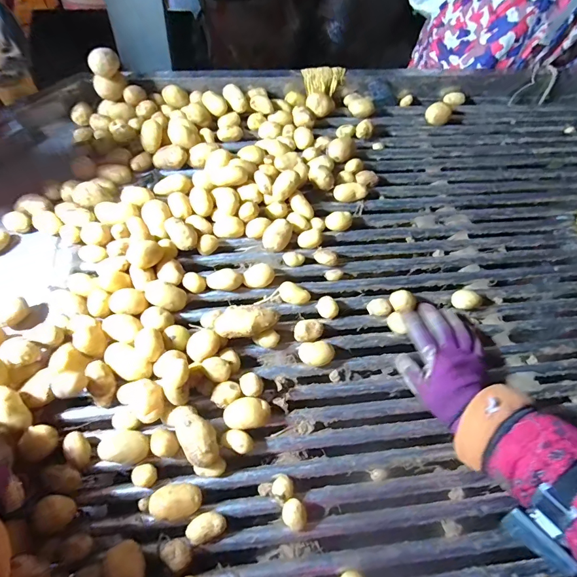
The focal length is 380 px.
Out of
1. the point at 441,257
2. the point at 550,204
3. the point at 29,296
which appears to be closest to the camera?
the point at 29,296

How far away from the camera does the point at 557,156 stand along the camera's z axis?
76.3 cm

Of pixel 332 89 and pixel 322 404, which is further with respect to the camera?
pixel 332 89

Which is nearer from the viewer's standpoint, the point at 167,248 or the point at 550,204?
the point at 167,248

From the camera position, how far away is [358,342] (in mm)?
536

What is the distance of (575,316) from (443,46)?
2.039 ft

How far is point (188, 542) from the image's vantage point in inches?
15.58

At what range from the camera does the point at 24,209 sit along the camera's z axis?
1.876 ft

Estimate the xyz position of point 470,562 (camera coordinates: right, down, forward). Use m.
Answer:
(0.198, 0.298, 0.412)

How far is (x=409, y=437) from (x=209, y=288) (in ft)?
1.10

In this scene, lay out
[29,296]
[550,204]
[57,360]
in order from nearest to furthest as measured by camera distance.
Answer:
[57,360] < [29,296] < [550,204]

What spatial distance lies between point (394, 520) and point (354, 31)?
155.3cm

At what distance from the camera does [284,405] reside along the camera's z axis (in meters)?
0.48

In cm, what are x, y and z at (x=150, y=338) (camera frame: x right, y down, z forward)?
(-17.6, 6.4, 48.0)

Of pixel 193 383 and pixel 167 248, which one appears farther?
pixel 167 248

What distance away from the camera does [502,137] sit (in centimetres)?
76.6

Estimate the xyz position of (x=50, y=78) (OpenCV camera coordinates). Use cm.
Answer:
(-59.9, -52.9, 95.0)

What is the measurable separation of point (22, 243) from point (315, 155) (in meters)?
0.51

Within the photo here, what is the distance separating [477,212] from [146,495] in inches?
25.97

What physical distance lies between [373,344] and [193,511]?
11.95 inches

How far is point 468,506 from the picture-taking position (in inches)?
17.31

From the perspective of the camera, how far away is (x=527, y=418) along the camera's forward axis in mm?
403

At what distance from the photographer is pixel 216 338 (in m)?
0.49
